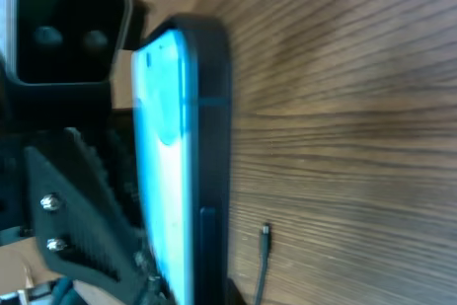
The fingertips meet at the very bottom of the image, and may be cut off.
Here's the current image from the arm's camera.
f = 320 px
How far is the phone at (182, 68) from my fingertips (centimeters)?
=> 6.6
